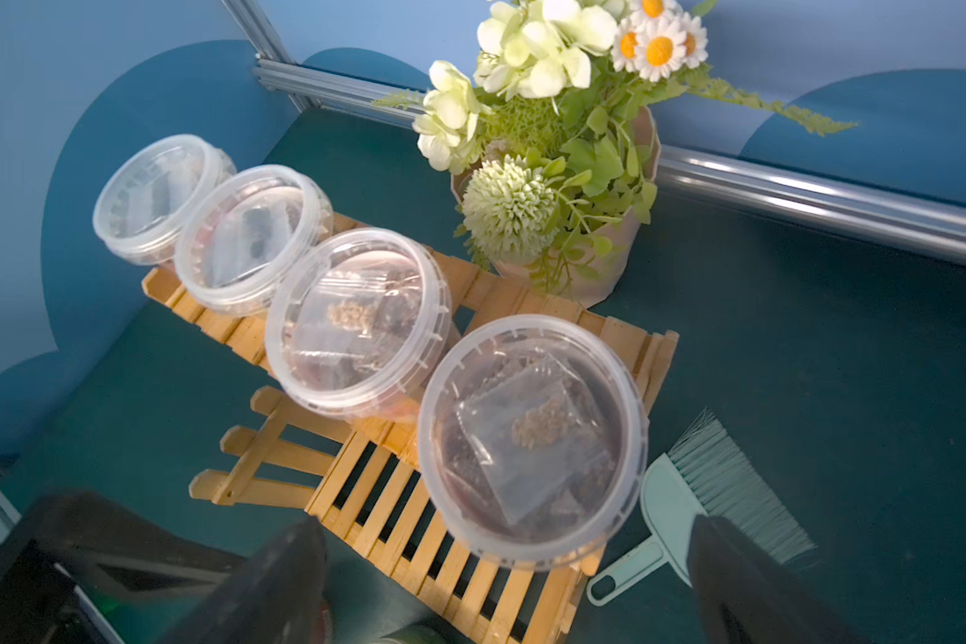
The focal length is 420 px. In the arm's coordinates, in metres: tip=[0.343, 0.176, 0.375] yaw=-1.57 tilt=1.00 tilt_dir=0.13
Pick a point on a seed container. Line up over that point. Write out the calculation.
Seed container: pixel (533, 438)
Where the gripper would land: (516, 551)
Error right in the picture ≈ 0.004 m
Error up in the picture ≈ 0.028 m
Picture right, in the arm's axes = (cos(yaw), sin(yaw)) = (cos(-1.57), sin(-1.57)) = (0.001, -1.000)
Picture up, in the arm's axes = (-sin(yaw), cos(yaw)) = (1.000, 0.001)
Move = error right × picture right + error up × picture up = 0.004 × (0.001, -1.000) + 0.028 × (1.000, 0.001) = (0.028, -0.004) m
New position = tip + move = (0.343, 0.176) + (0.028, -0.004) = (0.371, 0.172) m
Length of the move = √(0.028² + (-0.004)²) = 0.028 m
Already lined up (within 0.02 m)? 0.028 ≥ 0.02, so no
